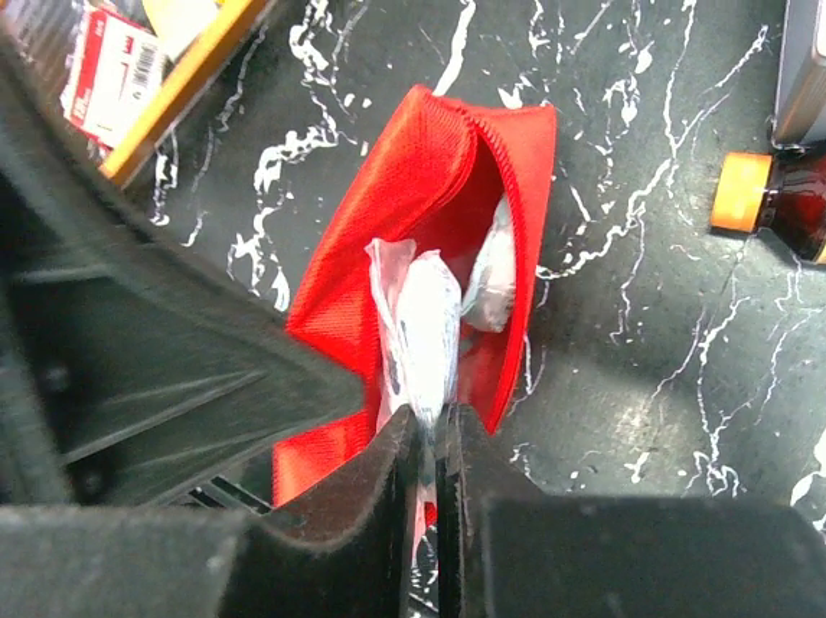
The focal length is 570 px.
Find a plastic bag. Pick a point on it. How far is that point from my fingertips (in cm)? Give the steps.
Where the fingertips would meet: at (431, 415), depth ~ 14.9 cm
Plastic bag: at (492, 287), depth ~ 16.7 cm
Ahead = object depth - fingertip depth = 16.7 - 14.9 = 1.8 cm
Right of the fingertips ~ 1.7 cm
Down from the fingertips ~ -3.5 cm
Straight-line distance = sqrt(ahead**2 + right**2 + down**2) = sqrt(1.8**2 + 1.7**2 + (-3.5)**2) = 4.3 cm
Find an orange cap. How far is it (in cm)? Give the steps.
Position in the image: (744, 173)
Edge pixels: (731, 229), (749, 154)
Size in pixels = sqrt((749 - 731)**2 + (229 - 154)**2) = 77 px
Physical size ~ 2.7 cm
Distance from the camera = focal length * physical size / size in pixels = 570 * 2.7 / 77 = 20.0 cm
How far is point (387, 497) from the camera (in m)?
0.09
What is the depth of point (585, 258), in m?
0.27
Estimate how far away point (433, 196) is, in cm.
14.9
